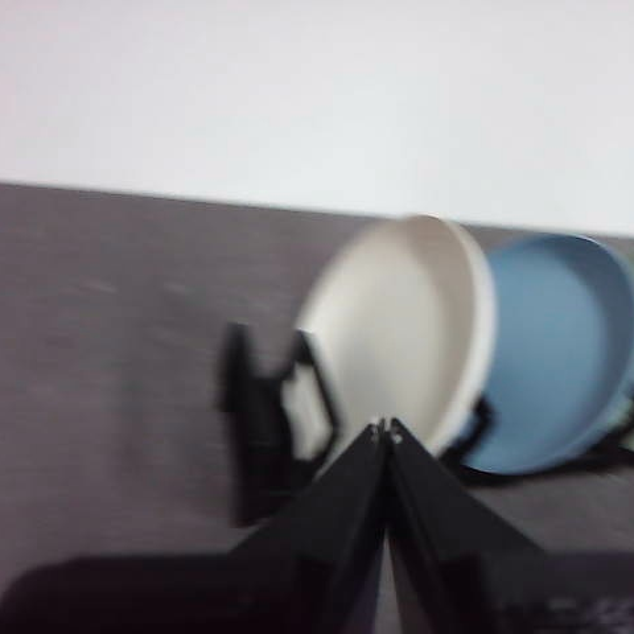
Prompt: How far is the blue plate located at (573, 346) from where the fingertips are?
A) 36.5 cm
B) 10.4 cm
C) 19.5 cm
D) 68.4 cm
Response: A) 36.5 cm

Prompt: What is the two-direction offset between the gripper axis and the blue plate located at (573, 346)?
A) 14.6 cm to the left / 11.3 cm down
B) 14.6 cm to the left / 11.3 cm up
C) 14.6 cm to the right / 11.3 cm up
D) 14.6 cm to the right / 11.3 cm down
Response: D) 14.6 cm to the right / 11.3 cm down

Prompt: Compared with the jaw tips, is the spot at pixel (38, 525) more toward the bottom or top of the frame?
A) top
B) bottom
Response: B) bottom

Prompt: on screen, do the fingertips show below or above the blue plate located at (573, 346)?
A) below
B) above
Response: A) below

